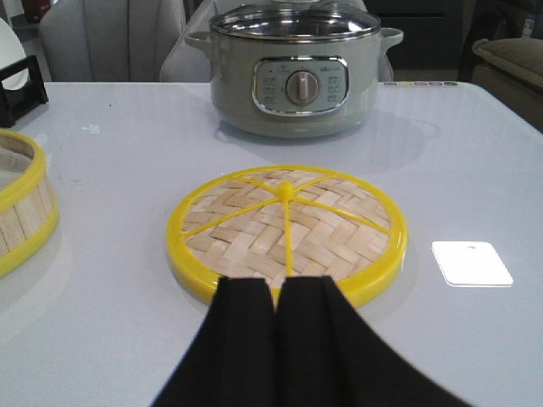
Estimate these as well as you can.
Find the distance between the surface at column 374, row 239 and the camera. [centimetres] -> The depth is 38.2 cm.
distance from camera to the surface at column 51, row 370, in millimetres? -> Around 299 mm.
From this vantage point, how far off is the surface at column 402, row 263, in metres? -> It's 0.393 m away.
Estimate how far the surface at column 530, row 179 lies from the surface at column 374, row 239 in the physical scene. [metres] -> I'd say 0.262 m.
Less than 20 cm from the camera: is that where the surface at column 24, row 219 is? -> No
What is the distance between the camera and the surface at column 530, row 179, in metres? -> I'd estimate 0.522 m.
